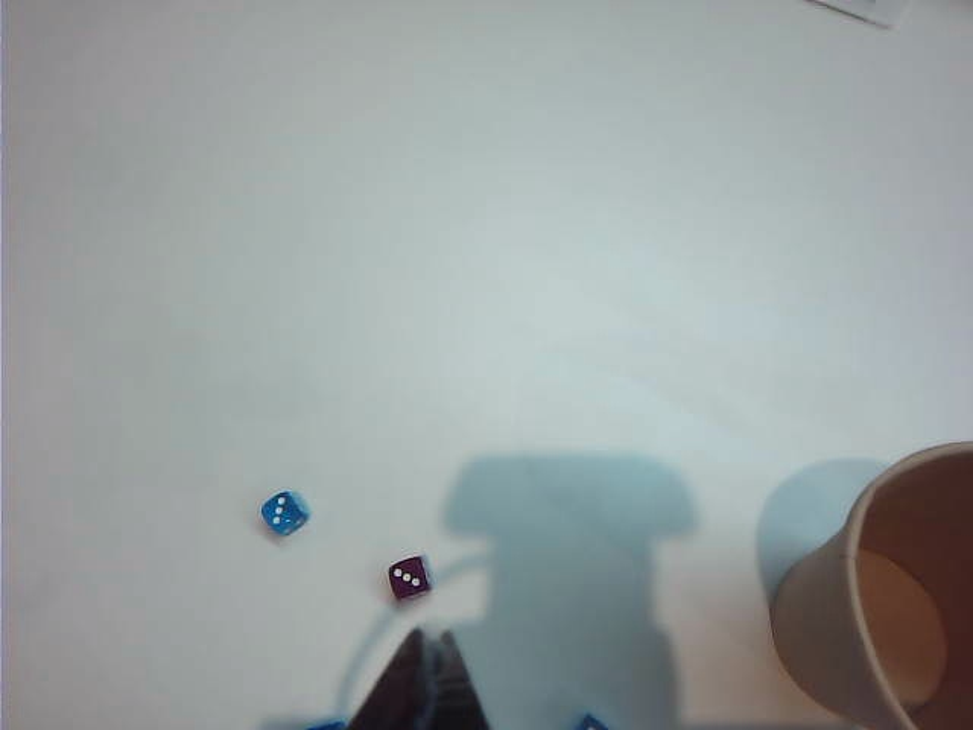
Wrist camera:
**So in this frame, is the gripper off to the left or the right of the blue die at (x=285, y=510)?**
Right

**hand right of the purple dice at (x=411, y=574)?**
Yes

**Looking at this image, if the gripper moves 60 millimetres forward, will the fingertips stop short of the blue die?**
Yes

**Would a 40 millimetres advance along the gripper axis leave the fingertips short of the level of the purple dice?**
Yes

